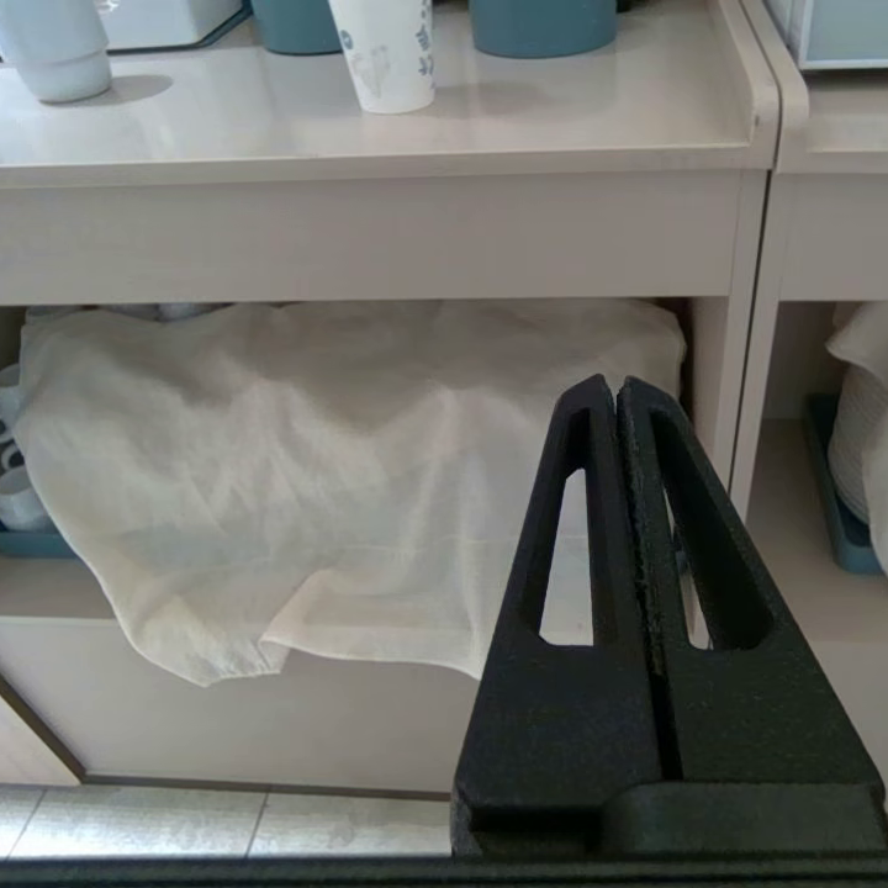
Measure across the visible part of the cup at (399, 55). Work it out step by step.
Real size ≈ 5.6 cm
Endpoints: (346, 57), (433, 54)
Size in the image = √((433 − 346)² + (57 − 54)²) = 87 px
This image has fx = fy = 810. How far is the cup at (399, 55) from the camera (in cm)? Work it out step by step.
Distance = focal length × real size / size in the image = 810 × 5.6 / 87 = 52.1 cm
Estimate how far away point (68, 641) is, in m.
0.882
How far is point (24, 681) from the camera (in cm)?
94.6
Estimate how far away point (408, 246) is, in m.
0.531
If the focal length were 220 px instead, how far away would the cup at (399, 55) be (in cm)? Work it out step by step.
Distance = focal length × real size / size in the image = 220 × 5.6 / 87 = 14.2 cm
